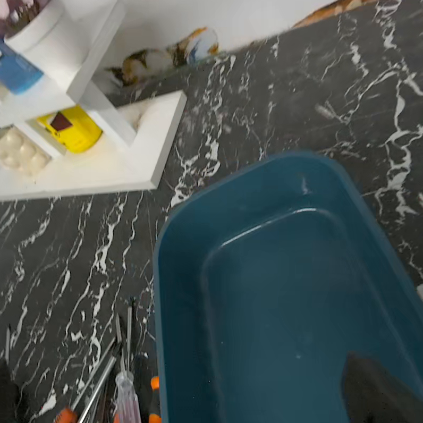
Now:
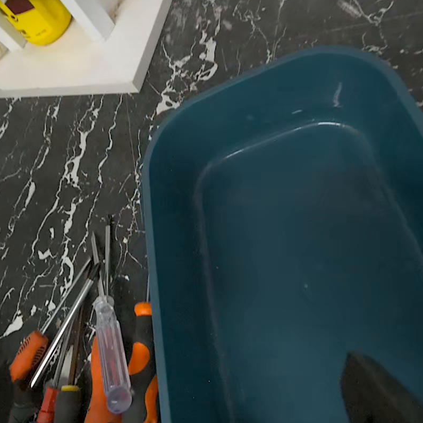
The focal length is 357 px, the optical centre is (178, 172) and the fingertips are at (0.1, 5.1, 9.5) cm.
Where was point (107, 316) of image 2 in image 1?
[127, 390]
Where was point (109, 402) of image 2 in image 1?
out of view
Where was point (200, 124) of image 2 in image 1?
[200, 216]
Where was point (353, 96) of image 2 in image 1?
[318, 188]
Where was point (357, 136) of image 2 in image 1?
[332, 219]
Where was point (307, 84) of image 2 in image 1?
[281, 180]
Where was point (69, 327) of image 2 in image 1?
[95, 404]
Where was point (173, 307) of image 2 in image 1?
[178, 377]
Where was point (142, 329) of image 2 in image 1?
[157, 402]
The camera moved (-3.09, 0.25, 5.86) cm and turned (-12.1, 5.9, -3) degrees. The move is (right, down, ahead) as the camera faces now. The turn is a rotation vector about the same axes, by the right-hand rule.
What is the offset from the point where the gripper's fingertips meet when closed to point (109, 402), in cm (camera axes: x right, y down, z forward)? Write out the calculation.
Same point in image 1: out of view, so can't triangulate
Depth ≈ 23.4 cm
Right of the camera ≈ -4.5 cm
Down from the camera ≈ 14.0 cm
From the fingertips = (right, down, depth) − fingertips = (-4.5, 14.0, 23.4) − (0.1, 5.1, 9.5) = (-4.6, 8.9, 13.9) cm
Would the fingertips close on that exact spot? no
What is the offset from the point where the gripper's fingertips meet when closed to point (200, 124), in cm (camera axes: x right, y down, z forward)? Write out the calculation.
Same point in image 1: (200, 216)
Lens distortion: small
Without the rotation = (200, 216) rotated by (12.1, -5.9, 3) degrees = (163, 140)
Shift in x = 163 − 200 = -37 px
Pixels from centre = 163 − 178 = -15 px
Depth = (focal length × move right − pixels from centre × move ahead) / shift = (357 × (-3.09) − (-15) × 5.86) / (-37) = (-1103.13 − (-87.9)) / (-37) = -1015.23 / (-37) = 27.4 cm
Right of the camera ≈ 1.7 cm
Down from the camera ≈ -3.4 cm
From the fingertips = (right, down, depth) − fingertips = (1.7, -3.4, 27.4) − (0.1, 5.1, 9.5) = (1.6, -8.5, 17.9) cm
Would the fingertips close on that exact spot? no
